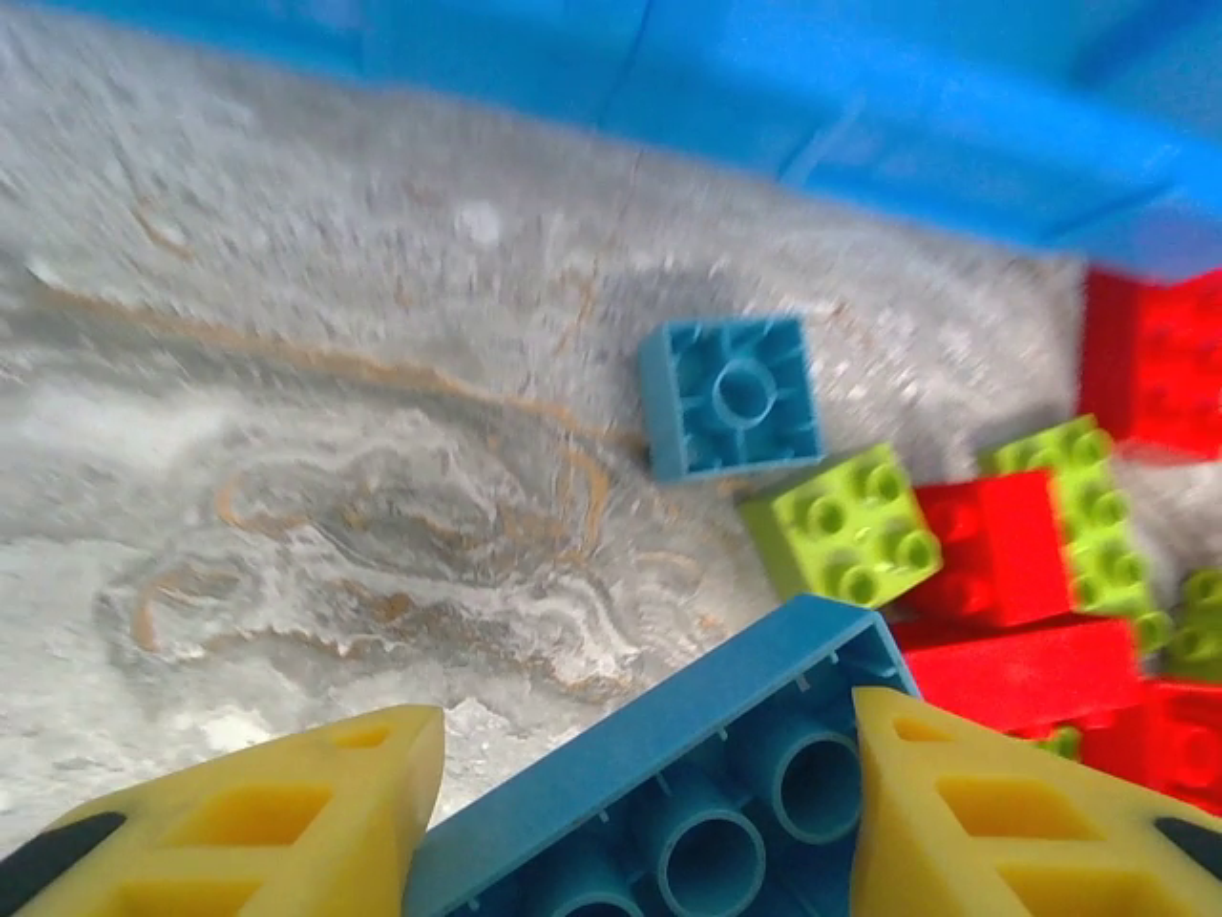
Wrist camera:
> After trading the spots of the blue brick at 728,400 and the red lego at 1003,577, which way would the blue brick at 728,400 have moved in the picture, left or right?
Right
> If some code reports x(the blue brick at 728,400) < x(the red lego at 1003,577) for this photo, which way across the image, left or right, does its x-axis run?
Right
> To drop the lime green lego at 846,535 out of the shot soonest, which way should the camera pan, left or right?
Left
